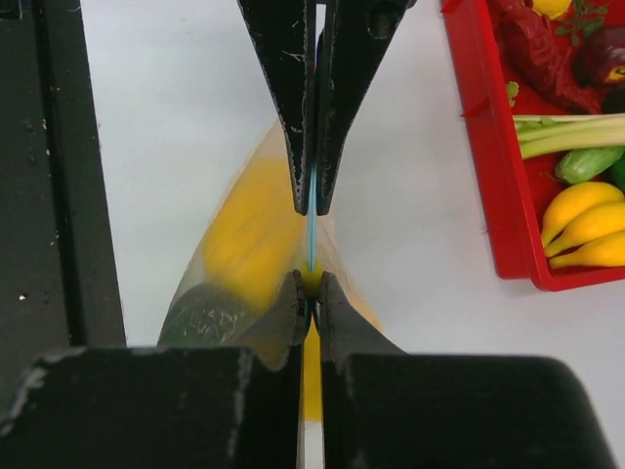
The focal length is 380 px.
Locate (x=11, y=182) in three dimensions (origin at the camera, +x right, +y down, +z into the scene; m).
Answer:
(-0.276, -0.049, 0.340)

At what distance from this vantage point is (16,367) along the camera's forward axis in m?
0.316

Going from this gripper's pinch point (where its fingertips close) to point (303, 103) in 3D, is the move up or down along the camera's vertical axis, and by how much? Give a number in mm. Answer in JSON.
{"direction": "up", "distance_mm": 60}

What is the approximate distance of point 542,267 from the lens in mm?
381

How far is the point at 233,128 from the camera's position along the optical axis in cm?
40.4

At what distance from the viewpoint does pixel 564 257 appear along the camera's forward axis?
0.440m

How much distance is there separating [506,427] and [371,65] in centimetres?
10.5

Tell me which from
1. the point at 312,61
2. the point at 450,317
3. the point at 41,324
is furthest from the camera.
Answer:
the point at 450,317

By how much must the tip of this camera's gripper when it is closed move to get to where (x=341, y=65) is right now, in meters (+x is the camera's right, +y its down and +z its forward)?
(0.008, -0.067, -0.038)

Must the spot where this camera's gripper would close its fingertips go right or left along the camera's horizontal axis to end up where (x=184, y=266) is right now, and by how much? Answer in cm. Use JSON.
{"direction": "left", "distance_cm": 12.7}

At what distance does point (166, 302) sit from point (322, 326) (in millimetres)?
303

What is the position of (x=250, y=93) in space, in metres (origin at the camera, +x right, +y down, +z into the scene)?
(-0.073, -0.157, 0.415)

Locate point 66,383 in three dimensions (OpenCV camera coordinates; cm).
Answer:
(-2.2, 1.3, 3.3)

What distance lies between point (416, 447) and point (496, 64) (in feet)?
1.527

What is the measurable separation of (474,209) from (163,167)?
356 mm

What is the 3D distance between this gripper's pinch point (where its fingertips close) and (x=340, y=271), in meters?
0.252

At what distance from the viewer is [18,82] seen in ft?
1.168

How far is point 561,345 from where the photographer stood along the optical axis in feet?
1.519

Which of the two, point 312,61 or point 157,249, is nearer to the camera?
point 312,61

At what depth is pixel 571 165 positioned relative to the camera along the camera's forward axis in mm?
468

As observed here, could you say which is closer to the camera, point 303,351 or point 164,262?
point 303,351

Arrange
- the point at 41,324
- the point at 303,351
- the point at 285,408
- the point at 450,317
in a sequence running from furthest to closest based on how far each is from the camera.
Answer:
the point at 450,317 > the point at 41,324 > the point at 303,351 > the point at 285,408

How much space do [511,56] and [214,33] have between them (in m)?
0.362

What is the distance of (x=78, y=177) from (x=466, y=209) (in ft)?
1.380

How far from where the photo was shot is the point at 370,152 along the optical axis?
0.440 meters

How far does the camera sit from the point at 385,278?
1.373 ft
